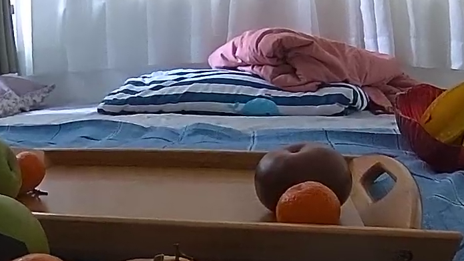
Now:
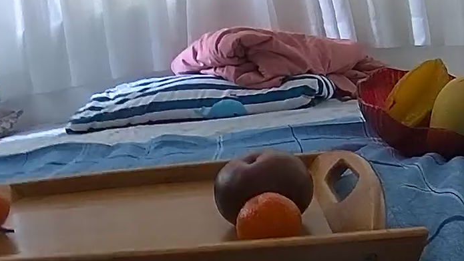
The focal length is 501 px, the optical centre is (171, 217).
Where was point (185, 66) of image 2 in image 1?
[223, 61]
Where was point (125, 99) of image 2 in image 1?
[160, 86]
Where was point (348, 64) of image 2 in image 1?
[384, 78]
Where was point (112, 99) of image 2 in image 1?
[147, 85]
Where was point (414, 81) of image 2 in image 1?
[452, 100]
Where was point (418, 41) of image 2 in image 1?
[455, 64]
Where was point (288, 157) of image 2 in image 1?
[331, 152]
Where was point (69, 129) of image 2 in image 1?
[100, 109]
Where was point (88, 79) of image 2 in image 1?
[124, 63]
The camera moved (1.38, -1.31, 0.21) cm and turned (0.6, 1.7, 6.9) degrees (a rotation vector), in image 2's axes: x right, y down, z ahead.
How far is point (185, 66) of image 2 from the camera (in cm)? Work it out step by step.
Match in image 1: (223, 61)
Lens distortion: too large to triangulate
Depth: about 147.0 cm
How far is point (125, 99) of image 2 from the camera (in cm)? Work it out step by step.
Match in image 1: (160, 86)
Lens distortion: small
With the camera's turn undone = (160, 86) rotated by (-0.6, -1.7, -6.9) degrees = (130, 95)
Parallax in x = 130 - 125 = 5 px, too small to triangulate
Depth: about 135.7 cm
